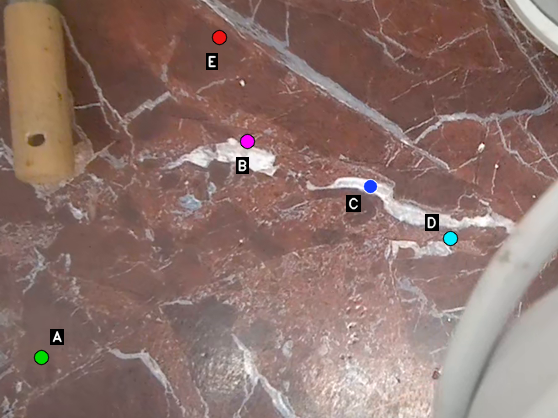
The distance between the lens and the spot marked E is 12.4 in.
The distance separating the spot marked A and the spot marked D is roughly 8.7 in.
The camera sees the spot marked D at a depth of 12.1 in.
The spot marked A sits 14.0 in from the camera.
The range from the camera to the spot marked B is 12.6 in.
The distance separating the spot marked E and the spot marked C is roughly 4.3 in.
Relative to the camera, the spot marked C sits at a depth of 12.2 in.
